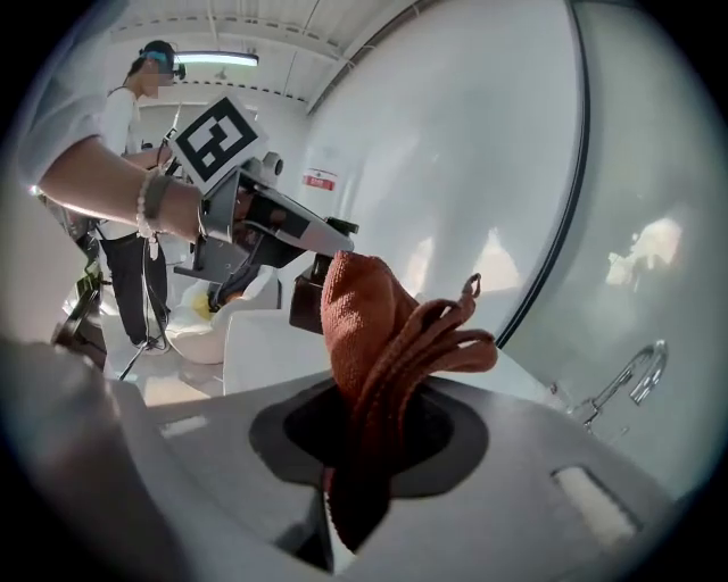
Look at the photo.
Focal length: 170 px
For this image, determine the depth of point x=496, y=297. [cm]
35.2
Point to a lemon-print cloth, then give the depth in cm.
No lemon-print cloth in view
What's the camera depth reading for point x=332, y=172? [cm]
91.7
